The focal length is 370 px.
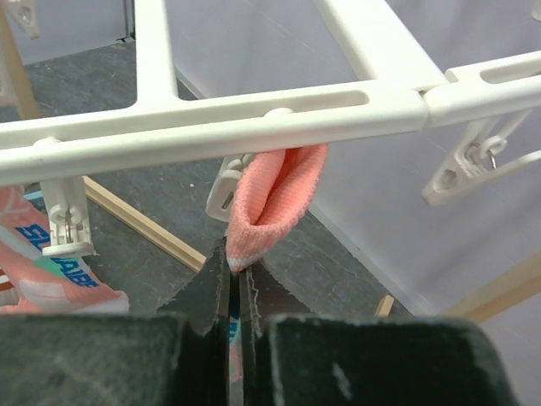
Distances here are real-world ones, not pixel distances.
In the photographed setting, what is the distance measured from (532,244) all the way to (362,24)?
0.422m

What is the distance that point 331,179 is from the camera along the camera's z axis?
659 millimetres

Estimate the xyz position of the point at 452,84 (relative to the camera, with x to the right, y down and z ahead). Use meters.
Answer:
(0.063, -0.041, 0.133)

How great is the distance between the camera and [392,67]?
0.139m

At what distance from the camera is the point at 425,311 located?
61.1 centimetres

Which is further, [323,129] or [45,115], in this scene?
[45,115]

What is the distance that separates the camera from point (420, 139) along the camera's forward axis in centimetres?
50.7

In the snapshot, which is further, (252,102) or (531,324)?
(531,324)

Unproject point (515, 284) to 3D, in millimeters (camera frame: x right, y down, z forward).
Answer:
(175, 58, 278)

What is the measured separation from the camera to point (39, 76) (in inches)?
29.38

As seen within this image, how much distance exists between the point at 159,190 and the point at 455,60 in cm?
47.6

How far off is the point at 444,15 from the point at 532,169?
0.195m

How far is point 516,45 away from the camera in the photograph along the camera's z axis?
1.284ft

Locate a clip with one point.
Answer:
(226, 189)

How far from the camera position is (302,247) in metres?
0.635

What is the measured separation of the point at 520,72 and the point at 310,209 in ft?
1.817

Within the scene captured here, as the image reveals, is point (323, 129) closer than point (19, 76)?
Yes

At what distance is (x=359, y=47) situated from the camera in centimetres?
14.8
